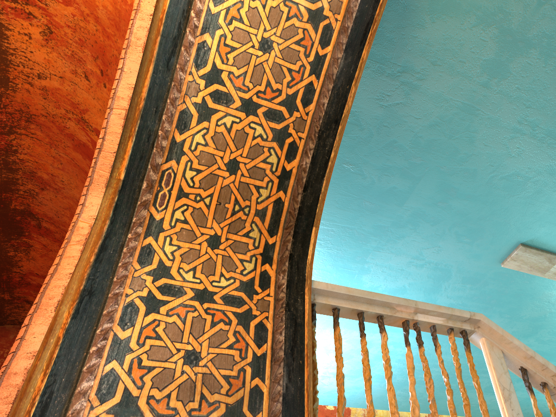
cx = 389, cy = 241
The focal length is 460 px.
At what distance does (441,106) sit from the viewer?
140 inches

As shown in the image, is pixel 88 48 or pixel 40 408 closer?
pixel 40 408

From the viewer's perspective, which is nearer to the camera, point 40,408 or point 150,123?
point 40,408

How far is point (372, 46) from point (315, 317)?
6.07 feet

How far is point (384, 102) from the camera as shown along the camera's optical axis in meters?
3.46

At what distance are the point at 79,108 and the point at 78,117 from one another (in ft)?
0.30

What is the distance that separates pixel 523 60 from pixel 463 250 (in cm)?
203

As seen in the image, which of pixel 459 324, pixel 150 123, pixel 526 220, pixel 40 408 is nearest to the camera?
pixel 40 408

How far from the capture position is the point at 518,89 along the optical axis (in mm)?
3542

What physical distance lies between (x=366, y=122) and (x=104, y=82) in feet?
6.75

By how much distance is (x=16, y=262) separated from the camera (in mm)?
5146

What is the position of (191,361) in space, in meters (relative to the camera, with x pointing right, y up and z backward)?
(-0.88, -0.54, -2.07)

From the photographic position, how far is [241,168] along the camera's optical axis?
2654 mm

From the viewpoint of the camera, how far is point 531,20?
10.4 ft

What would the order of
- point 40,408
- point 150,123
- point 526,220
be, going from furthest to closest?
point 526,220 → point 150,123 → point 40,408

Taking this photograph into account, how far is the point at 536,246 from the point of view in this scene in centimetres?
494

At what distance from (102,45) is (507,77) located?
3.01 m

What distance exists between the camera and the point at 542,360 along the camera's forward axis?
3.23 m

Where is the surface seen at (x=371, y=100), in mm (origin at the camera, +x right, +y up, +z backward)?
(-151, 1047, -3435)

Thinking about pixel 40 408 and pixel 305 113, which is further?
pixel 305 113

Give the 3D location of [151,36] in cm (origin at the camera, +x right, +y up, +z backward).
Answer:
(-124, 106, -238)

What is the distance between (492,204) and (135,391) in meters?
3.35

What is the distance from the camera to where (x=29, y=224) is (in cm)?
480
